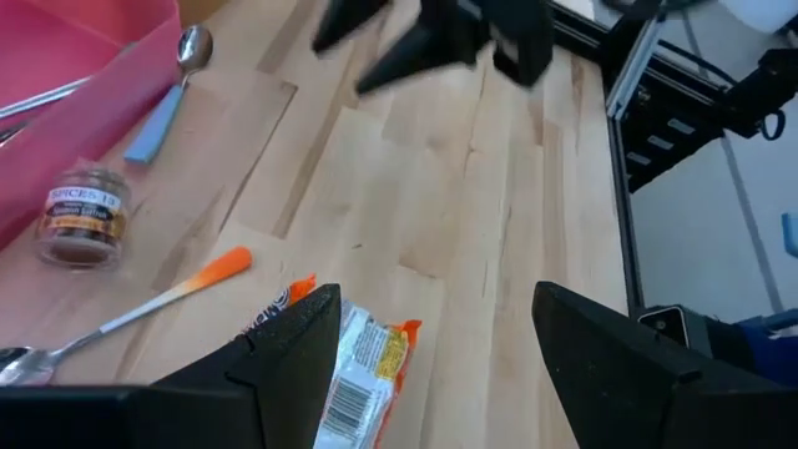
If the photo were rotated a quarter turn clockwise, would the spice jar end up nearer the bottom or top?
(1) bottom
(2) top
2

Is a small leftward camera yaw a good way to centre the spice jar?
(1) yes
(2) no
1

